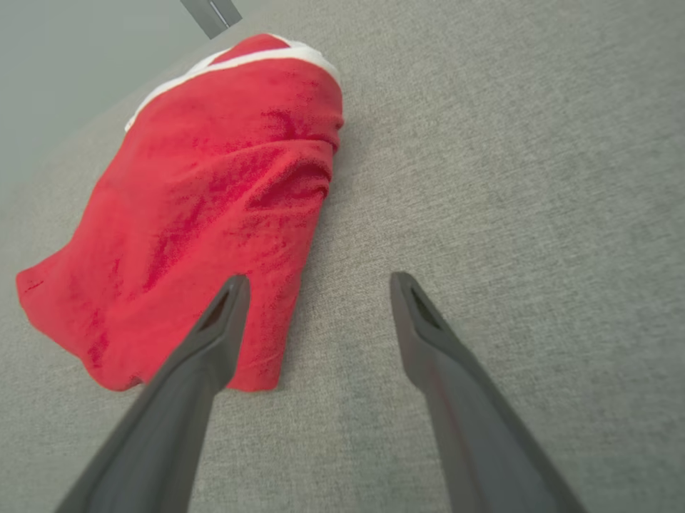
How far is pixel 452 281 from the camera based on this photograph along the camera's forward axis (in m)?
0.14

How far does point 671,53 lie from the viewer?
0.471 feet

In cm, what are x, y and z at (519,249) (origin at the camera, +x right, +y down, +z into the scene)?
(6.4, -0.3, 13.5)

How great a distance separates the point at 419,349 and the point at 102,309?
0.16 meters

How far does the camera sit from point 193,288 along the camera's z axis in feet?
0.48

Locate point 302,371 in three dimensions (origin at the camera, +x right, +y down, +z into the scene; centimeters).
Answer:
(-1.7, 4.8, 14.7)

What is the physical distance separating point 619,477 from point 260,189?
0.488ft

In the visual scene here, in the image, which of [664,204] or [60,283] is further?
[60,283]

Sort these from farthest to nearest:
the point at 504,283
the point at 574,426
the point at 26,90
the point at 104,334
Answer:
the point at 26,90
the point at 104,334
the point at 504,283
the point at 574,426

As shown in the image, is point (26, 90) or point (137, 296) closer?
point (137, 296)

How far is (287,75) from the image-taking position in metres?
0.14

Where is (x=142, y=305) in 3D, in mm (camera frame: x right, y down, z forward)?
(-93, 23, 154)

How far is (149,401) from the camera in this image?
6.2 centimetres

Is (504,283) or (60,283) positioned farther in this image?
(60,283)

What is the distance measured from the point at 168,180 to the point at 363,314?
0.10 metres

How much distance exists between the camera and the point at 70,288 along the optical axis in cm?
16.1

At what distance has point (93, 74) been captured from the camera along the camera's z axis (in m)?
0.63

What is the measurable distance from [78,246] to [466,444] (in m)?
0.19

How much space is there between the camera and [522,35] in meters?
0.17

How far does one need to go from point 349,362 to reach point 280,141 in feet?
0.31

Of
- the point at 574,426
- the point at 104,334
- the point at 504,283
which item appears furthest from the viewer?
the point at 104,334

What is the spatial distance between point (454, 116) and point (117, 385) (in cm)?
20.1

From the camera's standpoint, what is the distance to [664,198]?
0.12m
